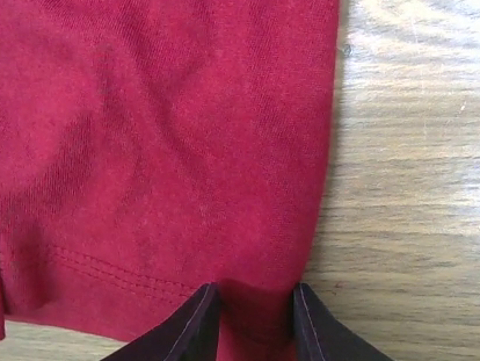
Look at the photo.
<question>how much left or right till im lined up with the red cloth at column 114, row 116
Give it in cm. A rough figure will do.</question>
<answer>4 cm left</answer>
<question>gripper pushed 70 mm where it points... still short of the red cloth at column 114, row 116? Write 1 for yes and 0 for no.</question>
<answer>0</answer>
